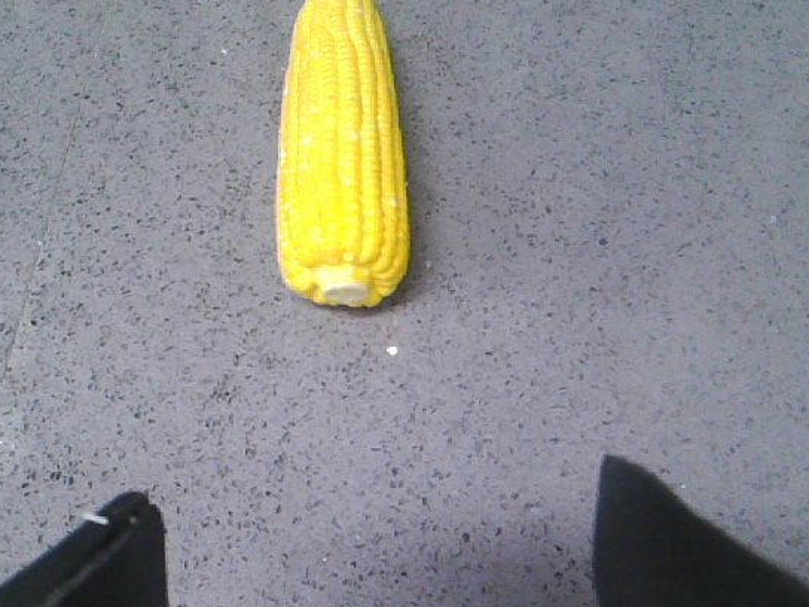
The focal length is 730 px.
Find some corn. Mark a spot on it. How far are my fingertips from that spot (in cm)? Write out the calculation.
Where the fingertips would meet: at (389, 540), depth ≈ 11.7 cm
Corn: at (339, 197), depth ≈ 26.8 cm
Forward = object depth - fingertip depth = 26.8 - 11.7 = 15.1 cm
Right of the fingertips ≈ -1.4 cm
Down from the fingertips ≈ -8.4 cm
Distance = √(forward² + right² + down²) = √(15.1² + (-1.4)² + (-8.4)²) = 17.3 cm
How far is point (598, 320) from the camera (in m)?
0.29
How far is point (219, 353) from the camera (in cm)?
28.6
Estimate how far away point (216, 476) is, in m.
0.26
